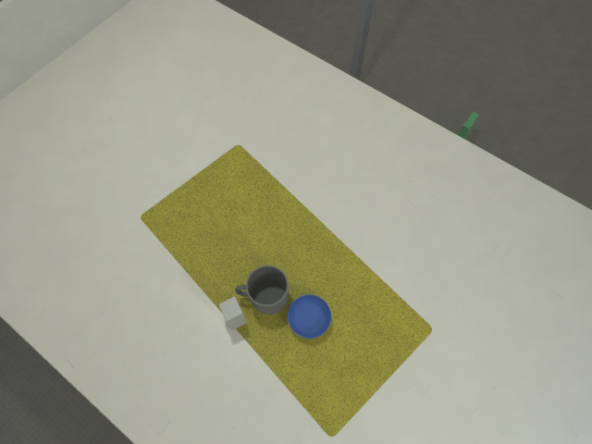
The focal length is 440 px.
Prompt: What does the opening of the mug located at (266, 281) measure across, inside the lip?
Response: Roughly 0.082 meters

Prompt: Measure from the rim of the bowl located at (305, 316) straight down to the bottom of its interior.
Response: Roughly 0.023 meters

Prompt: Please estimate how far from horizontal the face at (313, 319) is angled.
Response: Roughly 0°

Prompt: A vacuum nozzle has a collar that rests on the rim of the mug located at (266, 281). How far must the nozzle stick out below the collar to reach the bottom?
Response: Roughly 0.082 meters

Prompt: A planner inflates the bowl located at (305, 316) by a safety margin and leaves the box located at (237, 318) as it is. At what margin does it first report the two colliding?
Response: Roughly 0.090 meters

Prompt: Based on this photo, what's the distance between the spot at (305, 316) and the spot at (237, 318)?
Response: Roughly 0.158 meters

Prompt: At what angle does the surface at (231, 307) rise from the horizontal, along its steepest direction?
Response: Roughly 0°

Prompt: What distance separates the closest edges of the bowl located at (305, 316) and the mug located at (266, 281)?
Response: Roughly 0.013 meters

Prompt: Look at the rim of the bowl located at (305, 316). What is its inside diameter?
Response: Roughly 0.092 meters

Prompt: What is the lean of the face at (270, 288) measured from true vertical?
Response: Roughly 90°

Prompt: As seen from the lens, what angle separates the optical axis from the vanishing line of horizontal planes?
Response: Roughly 65°

